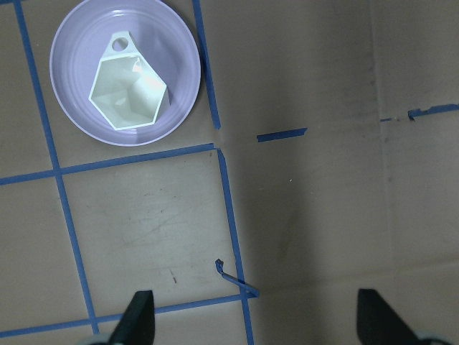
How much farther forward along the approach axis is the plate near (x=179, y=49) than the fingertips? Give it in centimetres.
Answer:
31.8 centimetres
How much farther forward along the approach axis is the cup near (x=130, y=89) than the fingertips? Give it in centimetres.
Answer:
29.0 centimetres
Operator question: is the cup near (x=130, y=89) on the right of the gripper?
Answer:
no
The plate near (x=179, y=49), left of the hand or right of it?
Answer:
left
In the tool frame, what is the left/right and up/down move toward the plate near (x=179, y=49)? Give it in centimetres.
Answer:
left 8.4 centimetres, up 19.5 centimetres
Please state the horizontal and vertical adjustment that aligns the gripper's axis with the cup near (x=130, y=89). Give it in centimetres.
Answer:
left 14.5 centimetres, up 13.8 centimetres
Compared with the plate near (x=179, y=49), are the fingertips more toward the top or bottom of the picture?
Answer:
bottom
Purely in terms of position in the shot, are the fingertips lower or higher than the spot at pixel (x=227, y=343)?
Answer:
higher
